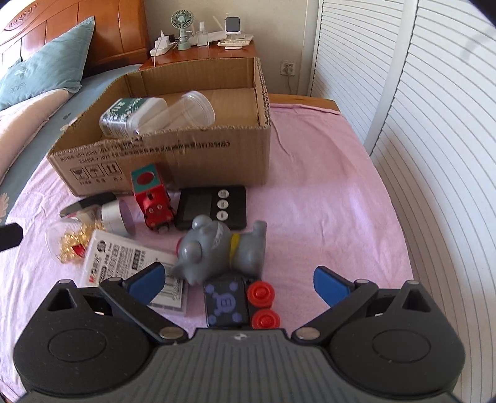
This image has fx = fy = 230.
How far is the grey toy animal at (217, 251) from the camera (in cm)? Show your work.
Actual size ≈ 6.7 cm
Edges: (177, 248), (264, 256)
Size in pixels = √((264 − 177)² + (256 − 248)²) = 87 px
Depth = focal length × actual size ÷ size in pixels = 230 × 6.7 ÷ 87 = 17.7 cm
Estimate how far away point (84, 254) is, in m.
0.18
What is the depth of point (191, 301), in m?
0.18
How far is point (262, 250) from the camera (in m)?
0.17
